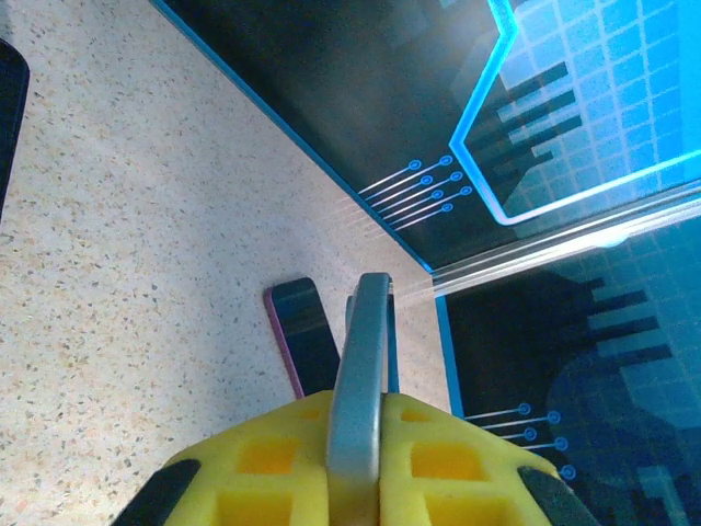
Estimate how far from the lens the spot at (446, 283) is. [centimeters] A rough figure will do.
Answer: 80cm
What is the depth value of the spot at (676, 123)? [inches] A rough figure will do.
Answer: 21in
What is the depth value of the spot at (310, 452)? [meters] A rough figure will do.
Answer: 0.07m
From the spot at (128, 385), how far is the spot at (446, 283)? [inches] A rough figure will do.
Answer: 25in
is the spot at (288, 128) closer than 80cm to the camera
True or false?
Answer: True
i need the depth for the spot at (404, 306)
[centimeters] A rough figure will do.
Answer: 62cm
